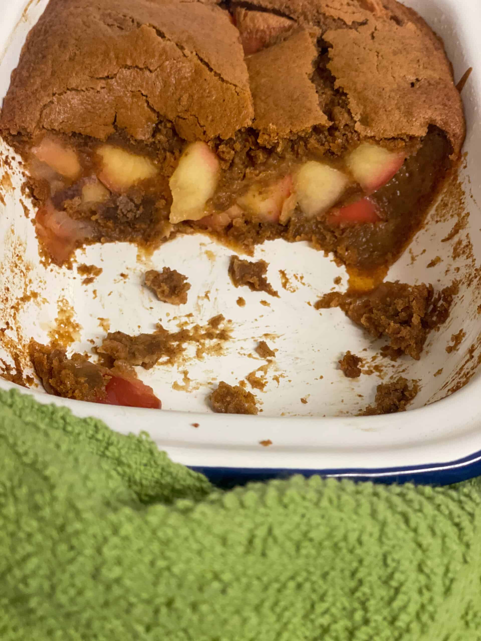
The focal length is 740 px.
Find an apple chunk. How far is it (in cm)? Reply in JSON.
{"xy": [194, 182], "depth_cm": 29.5}
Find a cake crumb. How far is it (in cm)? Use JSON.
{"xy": [396, 313], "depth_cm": 28.9}
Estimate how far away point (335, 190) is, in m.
0.299
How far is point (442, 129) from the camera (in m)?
0.280
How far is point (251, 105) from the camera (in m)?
0.279
